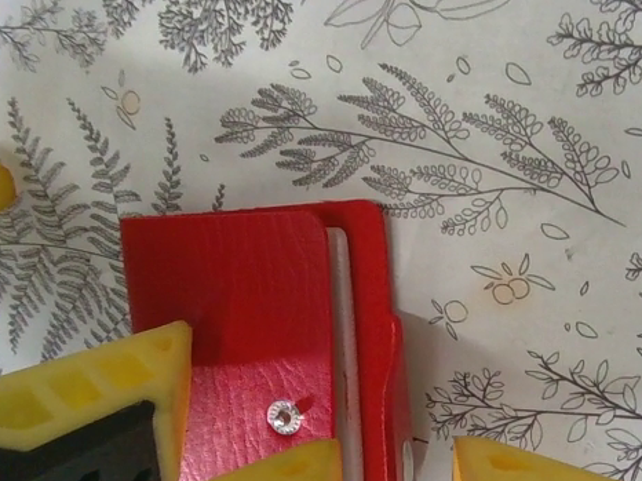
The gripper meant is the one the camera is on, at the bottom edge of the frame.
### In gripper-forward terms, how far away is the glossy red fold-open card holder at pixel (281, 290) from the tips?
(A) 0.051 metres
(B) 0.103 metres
A

